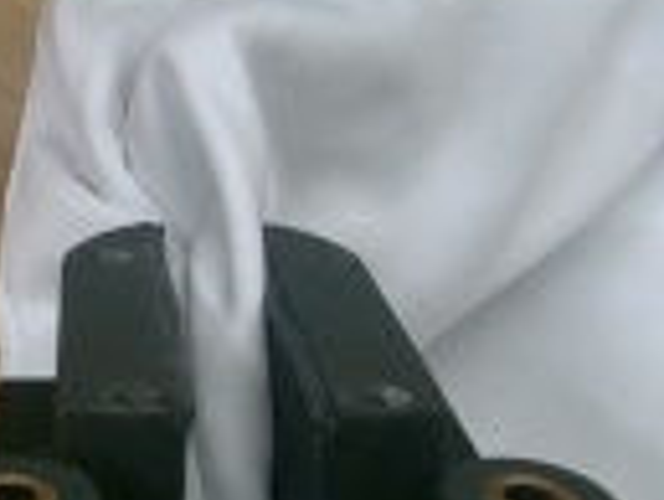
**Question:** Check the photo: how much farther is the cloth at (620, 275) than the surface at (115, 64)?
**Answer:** 49 mm

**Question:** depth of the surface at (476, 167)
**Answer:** 125 mm

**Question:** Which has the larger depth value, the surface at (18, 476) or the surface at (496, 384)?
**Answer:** The surface at (496, 384)

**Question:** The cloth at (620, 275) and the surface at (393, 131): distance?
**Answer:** 54 mm

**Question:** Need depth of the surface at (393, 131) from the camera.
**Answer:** 119 mm

